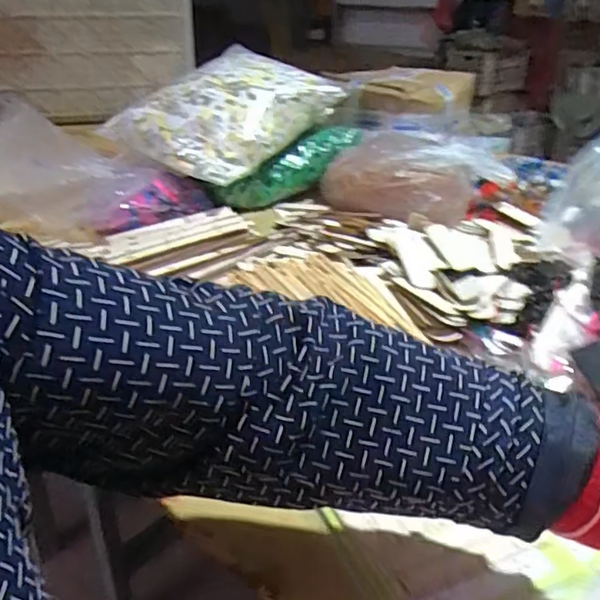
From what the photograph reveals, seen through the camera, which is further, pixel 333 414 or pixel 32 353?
pixel 333 414

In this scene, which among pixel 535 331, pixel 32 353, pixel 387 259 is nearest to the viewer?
pixel 32 353

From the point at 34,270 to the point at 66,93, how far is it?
157.8 cm

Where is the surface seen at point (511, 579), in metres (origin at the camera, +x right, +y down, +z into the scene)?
(0.142, 0.187, 0.391)

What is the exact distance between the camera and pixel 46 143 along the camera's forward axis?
867mm

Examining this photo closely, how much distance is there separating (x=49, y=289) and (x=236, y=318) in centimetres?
9.0

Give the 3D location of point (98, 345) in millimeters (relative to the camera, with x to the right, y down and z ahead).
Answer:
(-87, 19, 252)

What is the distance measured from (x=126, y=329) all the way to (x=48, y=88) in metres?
1.611

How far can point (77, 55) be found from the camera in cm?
158.4

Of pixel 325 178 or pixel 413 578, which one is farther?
pixel 325 178

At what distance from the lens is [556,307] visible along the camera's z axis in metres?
0.590

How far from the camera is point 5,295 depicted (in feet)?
0.773

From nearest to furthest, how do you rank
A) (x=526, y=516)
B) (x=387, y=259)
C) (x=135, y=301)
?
1. (x=135, y=301)
2. (x=526, y=516)
3. (x=387, y=259)

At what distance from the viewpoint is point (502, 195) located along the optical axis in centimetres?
104.3

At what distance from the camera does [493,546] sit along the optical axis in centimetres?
40.9

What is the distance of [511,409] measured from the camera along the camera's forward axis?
0.308 metres

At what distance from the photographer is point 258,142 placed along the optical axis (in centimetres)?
94.1

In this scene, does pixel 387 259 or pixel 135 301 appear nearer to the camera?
pixel 135 301

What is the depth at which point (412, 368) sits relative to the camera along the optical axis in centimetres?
31.4

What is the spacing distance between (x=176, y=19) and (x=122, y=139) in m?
0.765

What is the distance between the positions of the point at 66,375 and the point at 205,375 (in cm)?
6.2

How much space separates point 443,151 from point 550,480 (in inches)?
29.11

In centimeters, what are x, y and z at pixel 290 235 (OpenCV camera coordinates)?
(-1.5, -9.9, 89.6)
